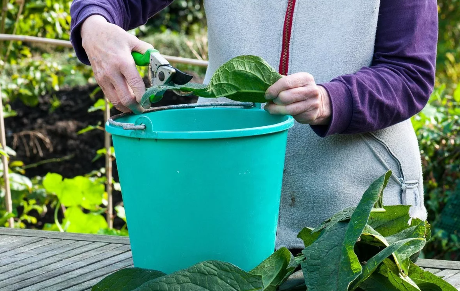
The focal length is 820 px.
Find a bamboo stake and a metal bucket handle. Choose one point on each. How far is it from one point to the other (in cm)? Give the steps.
Bamboo stake: pixel (108, 166), depth ≈ 259.0 cm
Metal bucket handle: pixel (147, 123), depth ≈ 121.5 cm
Offset in the image plane ≈ 27.9 cm
Depth offset = 259.0 - 121.5 = 137.5 cm
Total distance = sqrt(offset in the image plane^2 + depth offset^2) = sqrt(27.9^2 + 137.5^2) = 140.3 cm
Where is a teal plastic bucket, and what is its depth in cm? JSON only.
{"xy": [200, 183], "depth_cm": 123.2}
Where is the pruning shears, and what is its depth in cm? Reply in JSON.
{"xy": [161, 70], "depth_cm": 132.6}
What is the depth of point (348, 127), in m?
1.436
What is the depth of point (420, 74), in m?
1.490
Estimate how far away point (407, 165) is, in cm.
161.9
